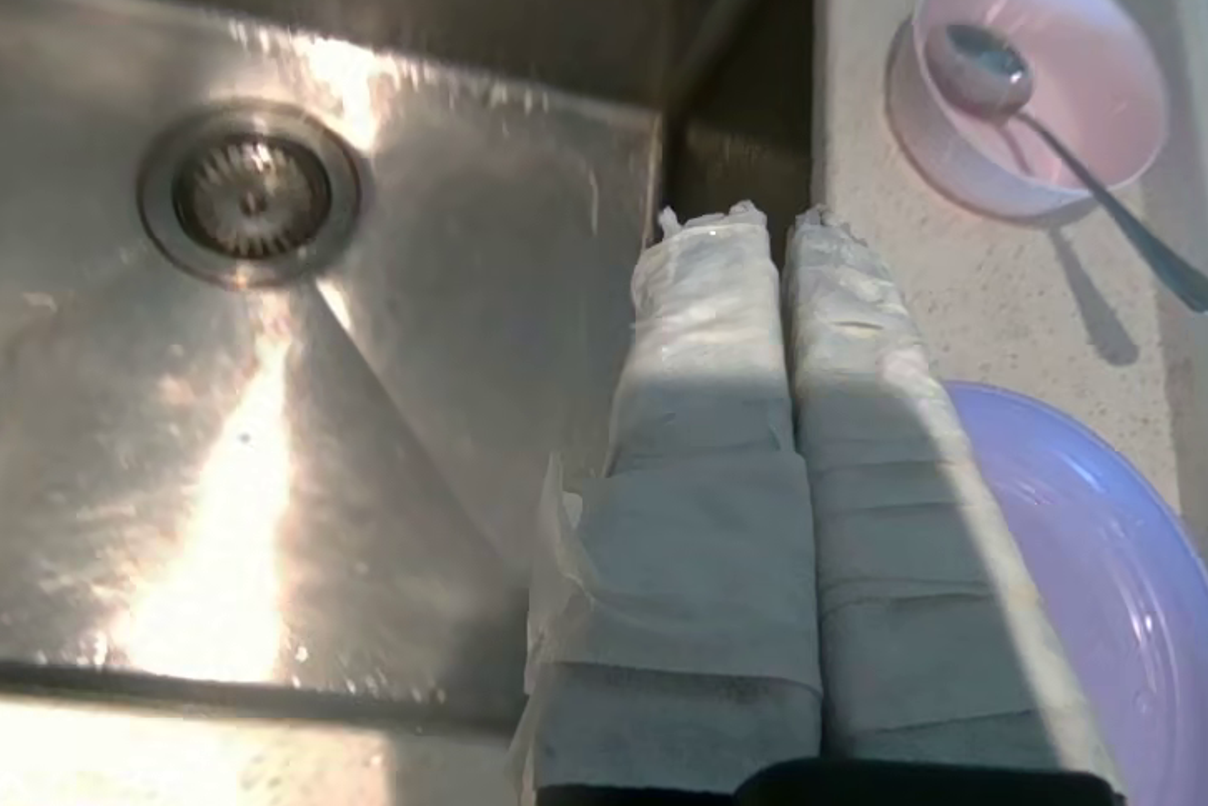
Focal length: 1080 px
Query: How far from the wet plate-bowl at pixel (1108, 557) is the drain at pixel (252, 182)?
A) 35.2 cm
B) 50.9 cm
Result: B) 50.9 cm
